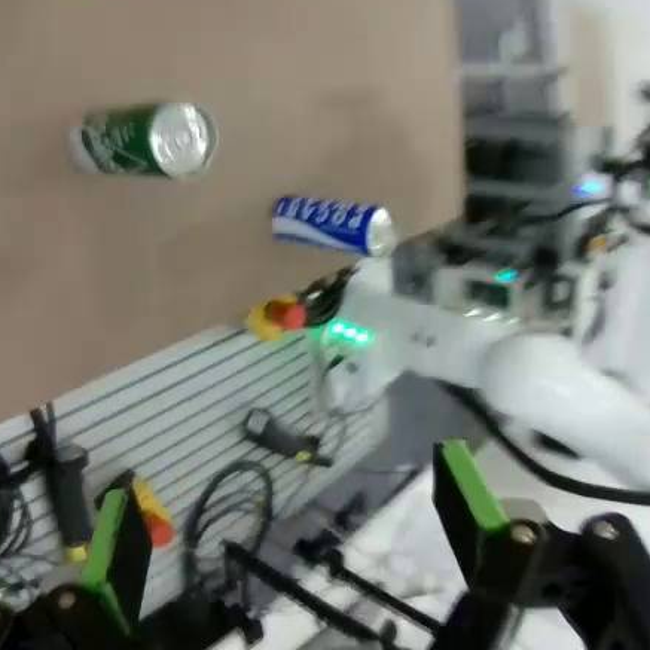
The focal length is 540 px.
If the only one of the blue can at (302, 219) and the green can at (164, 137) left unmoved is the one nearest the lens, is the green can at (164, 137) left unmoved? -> yes
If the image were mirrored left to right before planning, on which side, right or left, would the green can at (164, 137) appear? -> right
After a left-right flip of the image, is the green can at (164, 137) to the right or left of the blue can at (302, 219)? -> right
